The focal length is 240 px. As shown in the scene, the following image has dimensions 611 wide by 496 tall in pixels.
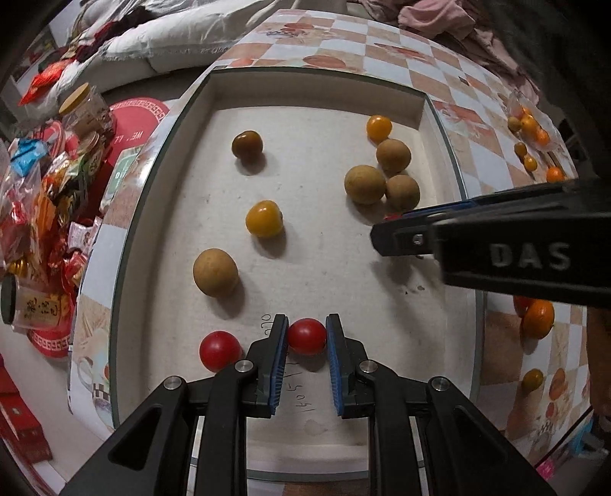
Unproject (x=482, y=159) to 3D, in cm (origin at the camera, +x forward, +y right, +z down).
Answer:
(18.8, 19.2, -11.2)

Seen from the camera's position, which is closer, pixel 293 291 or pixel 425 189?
pixel 293 291

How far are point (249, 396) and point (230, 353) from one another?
4.4 centimetres

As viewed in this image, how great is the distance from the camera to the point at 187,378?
115 millimetres

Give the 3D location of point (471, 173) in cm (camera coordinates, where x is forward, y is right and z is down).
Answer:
(18.0, 16.1, -8.6)

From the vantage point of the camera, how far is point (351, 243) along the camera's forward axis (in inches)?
5.70

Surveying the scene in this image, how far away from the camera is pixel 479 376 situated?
99 millimetres

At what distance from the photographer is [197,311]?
0.127m

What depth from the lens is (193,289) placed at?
5.13 inches

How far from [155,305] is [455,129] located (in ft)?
1.067

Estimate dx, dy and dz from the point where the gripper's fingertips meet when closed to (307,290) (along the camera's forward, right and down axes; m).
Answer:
(0.004, 0.000, -0.018)

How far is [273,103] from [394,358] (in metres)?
0.227

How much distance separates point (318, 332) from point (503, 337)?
0.165 m

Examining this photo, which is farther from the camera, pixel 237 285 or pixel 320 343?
pixel 237 285

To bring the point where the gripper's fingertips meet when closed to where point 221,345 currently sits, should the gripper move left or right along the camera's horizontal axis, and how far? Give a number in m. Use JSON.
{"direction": "left", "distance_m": 0.042}

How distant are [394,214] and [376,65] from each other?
0.803 ft

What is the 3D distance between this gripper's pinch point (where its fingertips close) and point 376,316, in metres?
0.041

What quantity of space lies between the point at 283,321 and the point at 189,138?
6.22 inches

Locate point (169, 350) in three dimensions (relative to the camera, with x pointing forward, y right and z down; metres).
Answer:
(0.119, -0.085, 0.055)

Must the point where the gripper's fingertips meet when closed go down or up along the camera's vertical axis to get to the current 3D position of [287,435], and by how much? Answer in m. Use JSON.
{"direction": "down", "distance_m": 0.068}

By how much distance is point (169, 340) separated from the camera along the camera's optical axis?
12.1cm

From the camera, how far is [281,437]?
0.110m

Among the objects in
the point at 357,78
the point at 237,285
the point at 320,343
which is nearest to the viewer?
the point at 320,343

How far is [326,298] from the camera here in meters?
0.134

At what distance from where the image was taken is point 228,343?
108mm

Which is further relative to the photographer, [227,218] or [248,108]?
[248,108]

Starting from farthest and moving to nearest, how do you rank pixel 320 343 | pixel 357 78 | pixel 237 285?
pixel 357 78 → pixel 237 285 → pixel 320 343
